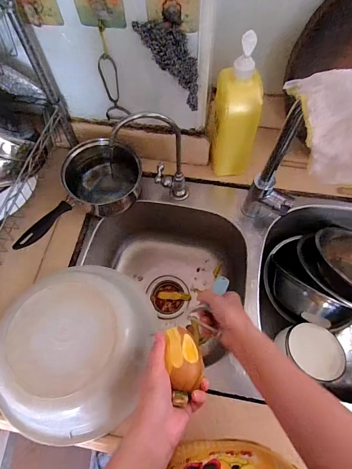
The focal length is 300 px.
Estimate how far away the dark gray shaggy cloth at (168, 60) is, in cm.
46.2
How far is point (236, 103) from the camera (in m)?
0.518
